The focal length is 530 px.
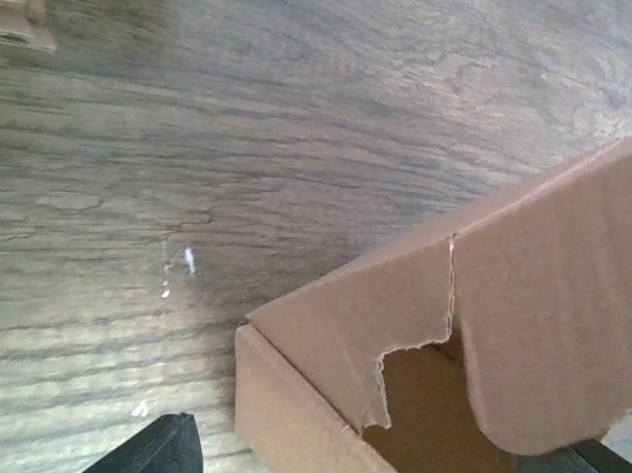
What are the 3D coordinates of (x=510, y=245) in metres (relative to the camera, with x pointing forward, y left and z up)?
(0.081, -0.031, -0.001)

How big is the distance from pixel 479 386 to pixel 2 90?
209 millimetres

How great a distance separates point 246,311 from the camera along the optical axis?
0.239 metres

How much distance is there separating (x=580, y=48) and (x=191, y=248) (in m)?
0.366

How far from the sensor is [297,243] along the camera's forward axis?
0.258 meters

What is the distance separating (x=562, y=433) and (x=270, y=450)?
0.140 m

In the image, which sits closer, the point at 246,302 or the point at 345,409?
the point at 345,409

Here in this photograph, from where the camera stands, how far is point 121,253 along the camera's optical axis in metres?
0.219

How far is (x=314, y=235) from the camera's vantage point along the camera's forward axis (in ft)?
0.864

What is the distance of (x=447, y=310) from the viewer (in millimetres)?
100

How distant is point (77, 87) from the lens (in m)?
0.224

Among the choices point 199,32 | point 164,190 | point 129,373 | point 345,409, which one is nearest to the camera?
point 345,409

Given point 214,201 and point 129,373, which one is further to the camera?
point 214,201

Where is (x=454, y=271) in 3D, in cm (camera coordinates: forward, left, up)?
(9.3, -2.5, -0.6)

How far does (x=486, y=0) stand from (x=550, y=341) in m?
0.355

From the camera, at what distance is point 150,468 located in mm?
75

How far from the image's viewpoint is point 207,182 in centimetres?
24.2

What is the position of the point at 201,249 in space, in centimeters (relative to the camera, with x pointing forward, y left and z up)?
(23.5, 5.0, -0.6)

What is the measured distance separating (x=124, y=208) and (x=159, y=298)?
0.040m

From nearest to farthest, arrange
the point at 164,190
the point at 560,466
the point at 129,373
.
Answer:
the point at 560,466 → the point at 129,373 → the point at 164,190

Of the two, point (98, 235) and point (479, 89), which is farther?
point (479, 89)

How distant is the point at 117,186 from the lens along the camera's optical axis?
0.223 metres
